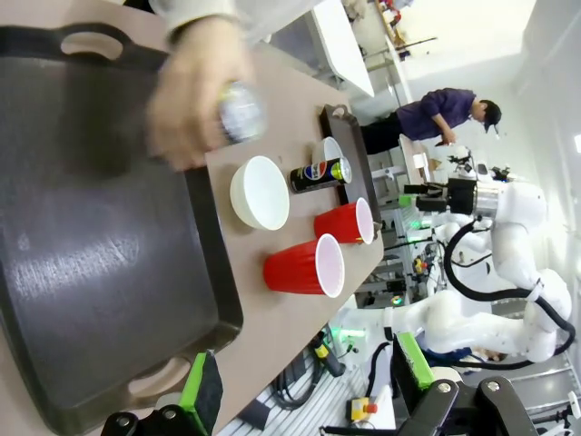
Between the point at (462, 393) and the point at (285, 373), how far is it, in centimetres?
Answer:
71.9
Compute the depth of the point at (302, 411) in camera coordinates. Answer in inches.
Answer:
31.0
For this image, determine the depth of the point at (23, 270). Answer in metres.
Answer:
0.213
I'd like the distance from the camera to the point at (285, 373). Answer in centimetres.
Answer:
73.5
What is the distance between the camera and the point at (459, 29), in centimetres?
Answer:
292.6
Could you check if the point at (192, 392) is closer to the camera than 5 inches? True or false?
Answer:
true
